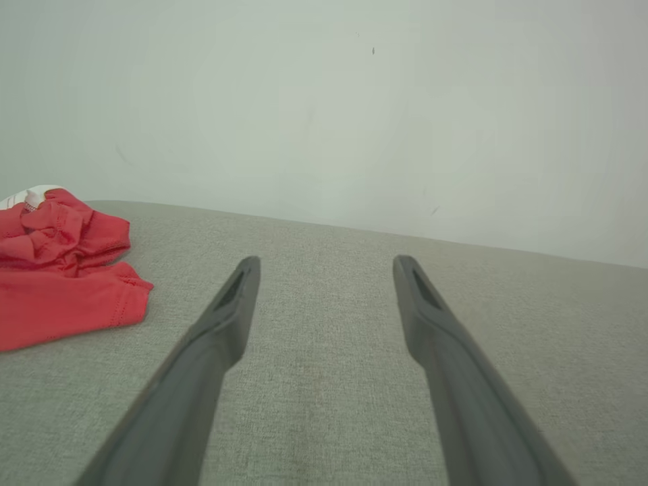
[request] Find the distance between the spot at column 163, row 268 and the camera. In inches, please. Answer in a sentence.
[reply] The depth of the spot at column 163, row 268 is 12.3 inches.
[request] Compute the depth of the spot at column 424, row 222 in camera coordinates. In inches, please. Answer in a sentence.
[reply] From where the picture was taken, the spot at column 424, row 222 is about 26.0 inches away.
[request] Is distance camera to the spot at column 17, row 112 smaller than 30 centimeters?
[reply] Nope
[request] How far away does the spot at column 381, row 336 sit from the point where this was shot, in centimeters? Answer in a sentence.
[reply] In camera coordinates, the spot at column 381, row 336 has a depth of 26.8 centimeters.
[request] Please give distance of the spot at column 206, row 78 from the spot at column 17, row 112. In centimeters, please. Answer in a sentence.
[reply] As the crow flies, the spot at column 206, row 78 to the spot at column 17, row 112 is 33.7 centimeters.
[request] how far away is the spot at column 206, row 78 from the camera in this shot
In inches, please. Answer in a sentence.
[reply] The estimated depth of the spot at column 206, row 78 from the camera is 21.2 inches.
